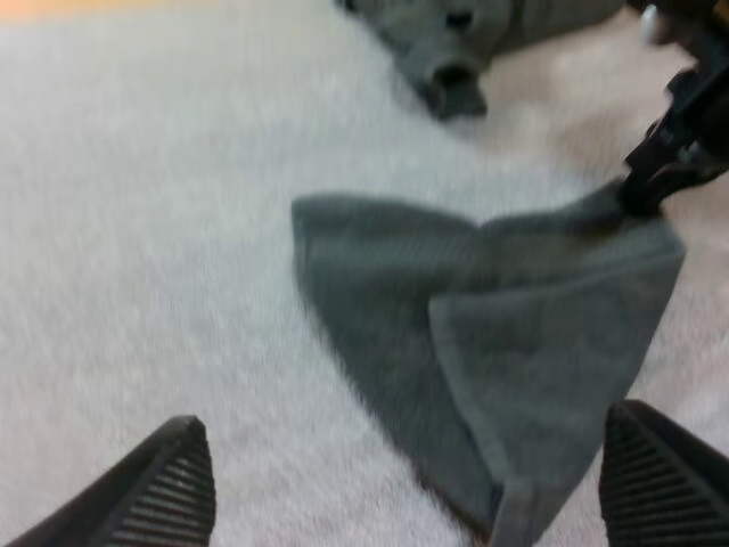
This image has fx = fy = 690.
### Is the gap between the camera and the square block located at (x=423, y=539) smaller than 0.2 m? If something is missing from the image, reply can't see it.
can't see it

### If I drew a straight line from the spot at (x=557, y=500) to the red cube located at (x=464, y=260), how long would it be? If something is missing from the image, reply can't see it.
can't see it

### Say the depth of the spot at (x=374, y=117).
Roughly 0.587 m

